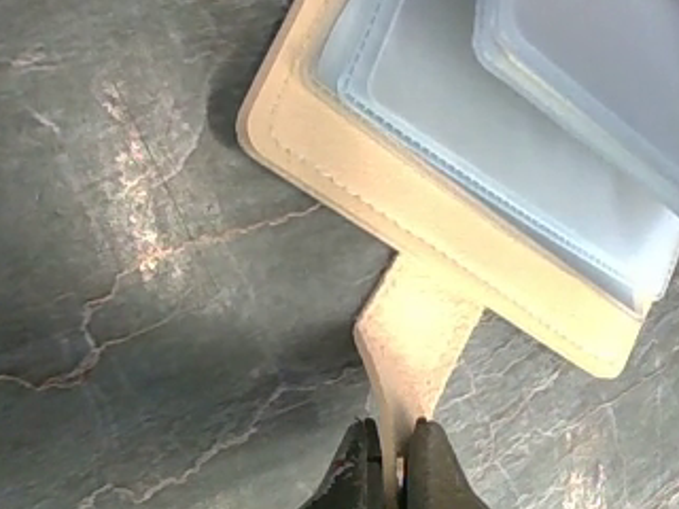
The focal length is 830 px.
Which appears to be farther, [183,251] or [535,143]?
[535,143]

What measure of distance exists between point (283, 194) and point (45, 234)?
0.123 ft

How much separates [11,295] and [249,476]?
2.02 inches

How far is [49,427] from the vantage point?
4.97 inches

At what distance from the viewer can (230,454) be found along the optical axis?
0.14 m

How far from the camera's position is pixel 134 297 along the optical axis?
0.424 feet

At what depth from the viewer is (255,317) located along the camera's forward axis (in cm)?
14.0

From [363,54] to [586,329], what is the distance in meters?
0.07

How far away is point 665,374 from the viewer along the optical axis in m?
0.20

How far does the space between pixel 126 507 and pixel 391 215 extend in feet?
0.21

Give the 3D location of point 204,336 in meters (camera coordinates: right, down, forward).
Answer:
(-0.022, 0.013, 0.136)

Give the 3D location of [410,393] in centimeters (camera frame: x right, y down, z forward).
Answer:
(1.3, 2.6, 15.5)

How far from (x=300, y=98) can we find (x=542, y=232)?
0.05m

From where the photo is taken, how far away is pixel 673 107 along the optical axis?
0.452 ft

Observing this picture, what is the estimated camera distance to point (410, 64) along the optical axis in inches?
5.41

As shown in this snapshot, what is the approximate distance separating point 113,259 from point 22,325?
1.6 centimetres

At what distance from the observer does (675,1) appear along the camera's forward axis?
148 mm

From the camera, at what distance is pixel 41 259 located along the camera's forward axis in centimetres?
12.1

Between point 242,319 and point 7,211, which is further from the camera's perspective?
point 242,319

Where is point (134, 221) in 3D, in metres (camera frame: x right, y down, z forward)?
(-0.030, -0.005, 0.127)

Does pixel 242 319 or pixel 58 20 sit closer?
pixel 58 20
